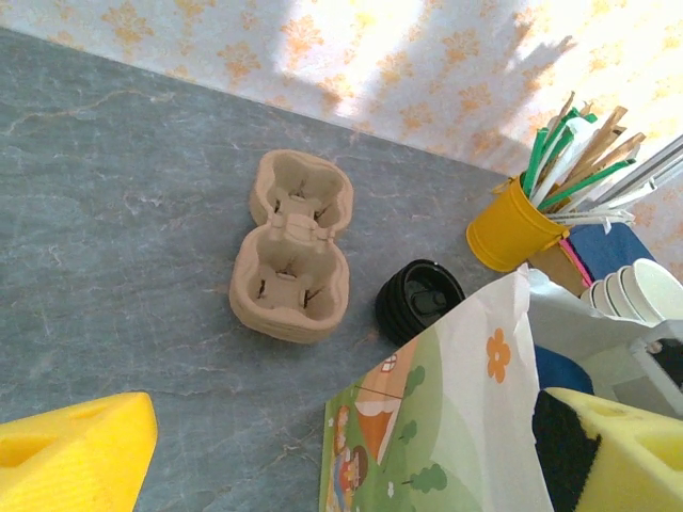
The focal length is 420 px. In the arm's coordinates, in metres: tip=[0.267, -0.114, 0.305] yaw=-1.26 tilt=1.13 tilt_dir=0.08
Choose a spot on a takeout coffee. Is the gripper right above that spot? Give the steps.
Takeout coffee: at (417, 301)
Going straight down, the gripper lands: below the image
Offset right in the image ~ 0.196 m
Offset up in the image ~ 0.199 m
Image right, in the arm's axes = (cos(yaw), sin(yaw)) = (cos(-1.26), sin(-1.26)) = (0.306, -0.952)
Image up, in the arm's axes = (-sin(yaw), cos(yaw)) = (0.952, 0.306)
Move = offset right * image right + offset up * image up = 0.196 * (0.306, -0.952) + 0.199 * (0.952, 0.306) = (0.249, -0.126) m
Goal = tip + move = (0.267, -0.114) + (0.249, -0.126) = (0.516, -0.240) m
Length of the move = sqrt(0.249**2 + (-0.126)**2) = 0.279 m
Lined up (within 0.02 m)? 0.279 >= 0.02, so no
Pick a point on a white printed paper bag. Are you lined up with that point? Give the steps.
White printed paper bag: at (449, 416)
Going straight down, the gripper lands: below the image
Offset right in the image ~ 0.106 m
Offset up in the image ~ 0.034 m
Image right, in the arm's axes = (cos(yaw), sin(yaw)) = (cos(-1.26), sin(-1.26)) = (0.306, -0.952)
Image up, in the arm's axes = (-sin(yaw), cos(yaw)) = (0.952, 0.306)
Move = offset right * image right + offset up * image up = 0.106 * (0.306, -0.952) + 0.034 * (0.952, 0.306) = (0.065, -0.091) m
Goal = tip + move = (0.267, -0.114) + (0.065, -0.091) = (0.332, -0.205) m
Length of the move = sqrt(0.065**2 + (-0.091)**2) = 0.112 m
Lined up (within 0.02 m)? 0.112 >= 0.02, so no
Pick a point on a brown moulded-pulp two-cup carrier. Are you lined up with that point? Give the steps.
Brown moulded-pulp two-cup carrier: at (290, 251)
Going straight down, the gripper lands: below the image
Offset right in the image ~ 0.052 m
Offset up in the image ~ 0.220 m
Image right, in the arm's axes = (cos(yaw), sin(yaw)) = (cos(-1.26), sin(-1.26)) = (0.306, -0.952)
Image up, in the arm's axes = (-sin(yaw), cos(yaw)) = (0.952, 0.306)
Move = offset right * image right + offset up * image up = 0.052 * (0.306, -0.952) + 0.220 * (0.952, 0.306) = (0.225, 0.018) m
Goal = tip + move = (0.267, -0.114) + (0.225, 0.018) = (0.492, -0.096) m
Length of the move = sqrt(0.225**2 + 0.018**2) = 0.226 m
Lined up (within 0.02 m)? 0.226 >= 0.02, so no
